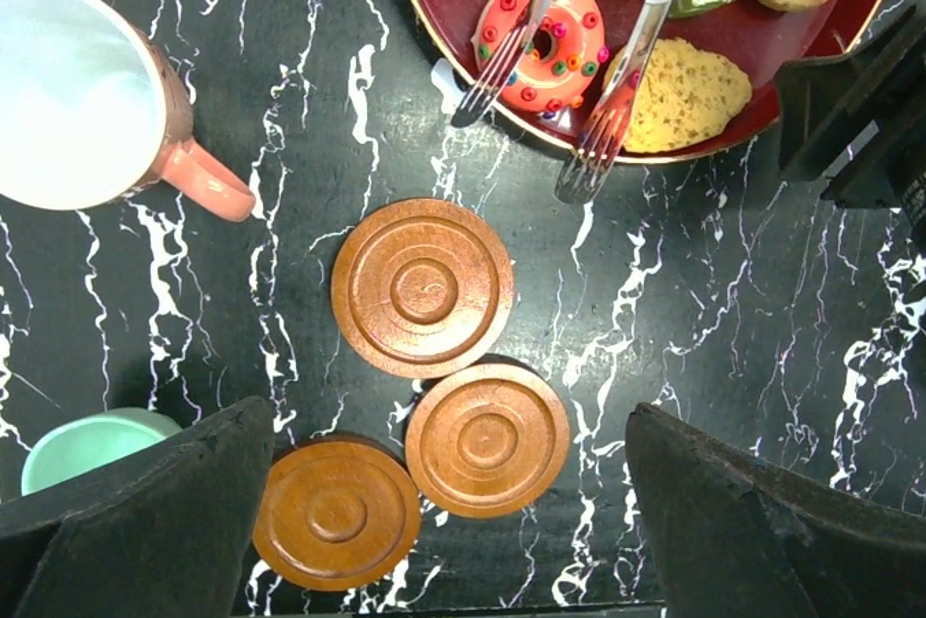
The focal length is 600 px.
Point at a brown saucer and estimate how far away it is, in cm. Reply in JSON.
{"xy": [421, 281], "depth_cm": 35.5}
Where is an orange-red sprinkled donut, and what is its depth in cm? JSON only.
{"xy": [554, 76], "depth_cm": 31.3}
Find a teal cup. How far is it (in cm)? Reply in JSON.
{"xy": [97, 439], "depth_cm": 31.2}
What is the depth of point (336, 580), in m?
0.395
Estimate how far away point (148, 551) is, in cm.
8.8
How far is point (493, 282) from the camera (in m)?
0.360
